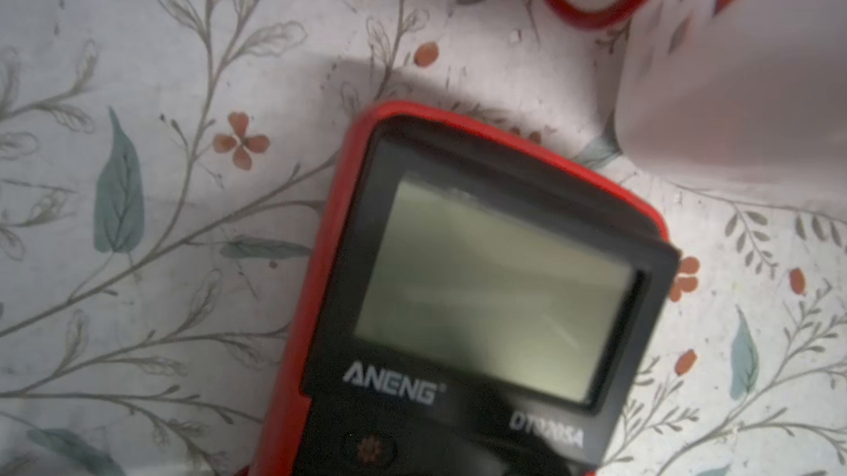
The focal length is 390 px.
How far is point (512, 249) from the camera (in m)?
0.088
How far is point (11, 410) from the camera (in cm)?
10.9
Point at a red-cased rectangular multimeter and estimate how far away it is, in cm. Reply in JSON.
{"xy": [490, 276], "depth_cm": 8.8}
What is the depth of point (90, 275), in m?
0.107
